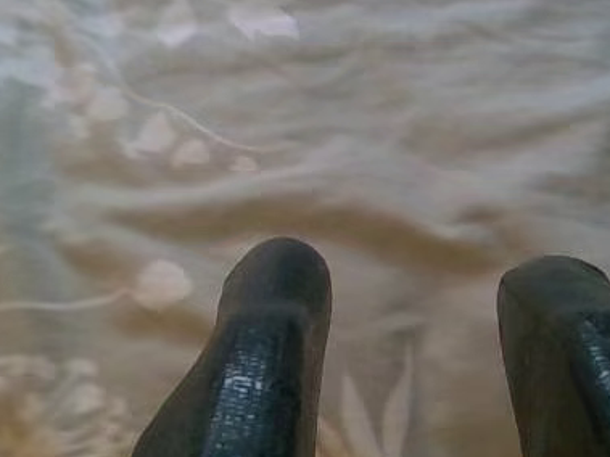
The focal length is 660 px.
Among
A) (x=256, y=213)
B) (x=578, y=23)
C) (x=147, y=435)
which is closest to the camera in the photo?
(x=147, y=435)

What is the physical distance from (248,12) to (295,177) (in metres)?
0.10

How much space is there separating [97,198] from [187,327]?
70 millimetres

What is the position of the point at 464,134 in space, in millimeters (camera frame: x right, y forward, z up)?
(67, 270, 40)

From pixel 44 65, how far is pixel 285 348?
28.2 centimetres

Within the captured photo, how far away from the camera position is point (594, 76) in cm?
28.1

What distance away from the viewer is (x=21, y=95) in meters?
0.30

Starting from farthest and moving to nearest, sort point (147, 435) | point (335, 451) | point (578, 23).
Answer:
point (578, 23) → point (335, 451) → point (147, 435)

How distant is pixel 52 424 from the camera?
234 millimetres

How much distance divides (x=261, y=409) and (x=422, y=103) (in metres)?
0.24

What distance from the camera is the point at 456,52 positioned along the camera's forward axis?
0.29 meters

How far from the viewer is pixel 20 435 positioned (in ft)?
0.77

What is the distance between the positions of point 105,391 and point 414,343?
0.371ft

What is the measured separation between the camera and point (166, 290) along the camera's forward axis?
0.25m

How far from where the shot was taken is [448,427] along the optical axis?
9.03 inches

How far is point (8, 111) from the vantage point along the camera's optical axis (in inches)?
11.67

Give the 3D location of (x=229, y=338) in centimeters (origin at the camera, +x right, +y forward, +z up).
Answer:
(-0.8, 7.0, -1.2)

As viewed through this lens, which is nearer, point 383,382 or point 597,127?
point 383,382

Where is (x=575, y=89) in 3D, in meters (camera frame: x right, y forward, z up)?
(0.120, 0.278, 0.062)

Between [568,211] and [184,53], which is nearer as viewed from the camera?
[568,211]

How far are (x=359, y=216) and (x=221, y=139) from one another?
2.77 inches

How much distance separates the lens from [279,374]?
6.5 centimetres
